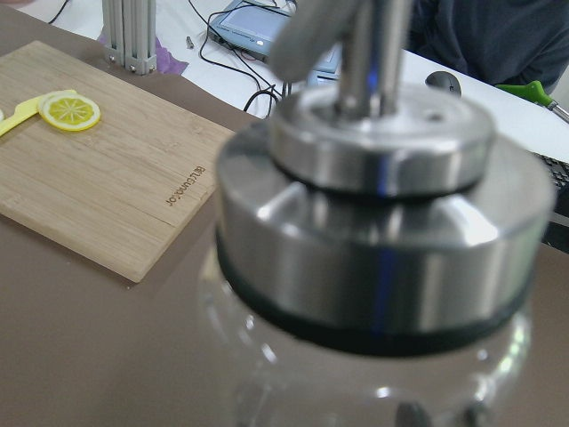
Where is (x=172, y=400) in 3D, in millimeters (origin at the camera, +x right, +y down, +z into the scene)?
(-88, 148, 322)

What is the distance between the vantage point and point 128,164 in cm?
45.0

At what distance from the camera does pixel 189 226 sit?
436 mm

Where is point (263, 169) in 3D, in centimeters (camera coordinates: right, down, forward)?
(-1.7, -3.3, 31.9)

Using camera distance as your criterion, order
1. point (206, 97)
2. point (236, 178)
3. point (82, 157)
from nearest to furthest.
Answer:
point (236, 178)
point (82, 157)
point (206, 97)

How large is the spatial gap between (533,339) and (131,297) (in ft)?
1.382

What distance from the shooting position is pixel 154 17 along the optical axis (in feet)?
1.780

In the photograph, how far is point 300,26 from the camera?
0.718ft

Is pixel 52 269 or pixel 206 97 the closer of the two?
pixel 52 269

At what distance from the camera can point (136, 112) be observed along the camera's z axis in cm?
50.8

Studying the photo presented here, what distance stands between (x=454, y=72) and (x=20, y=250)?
1.081 m

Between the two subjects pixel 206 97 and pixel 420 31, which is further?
pixel 420 31

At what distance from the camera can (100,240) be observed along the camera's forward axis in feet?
1.252

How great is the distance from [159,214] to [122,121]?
151 mm

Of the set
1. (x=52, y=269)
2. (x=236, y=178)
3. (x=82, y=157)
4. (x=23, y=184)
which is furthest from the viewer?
(x=82, y=157)

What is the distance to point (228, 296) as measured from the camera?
1.199 feet

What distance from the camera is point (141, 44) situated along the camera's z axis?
0.552 metres

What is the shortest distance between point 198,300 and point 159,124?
0.236m

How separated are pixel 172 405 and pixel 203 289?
104 mm

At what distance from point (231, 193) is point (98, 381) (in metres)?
0.181

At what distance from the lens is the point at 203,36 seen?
2.974 feet

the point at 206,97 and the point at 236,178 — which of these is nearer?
the point at 236,178

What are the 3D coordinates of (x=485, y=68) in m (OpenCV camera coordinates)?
(0.571, -0.412, 1.171)
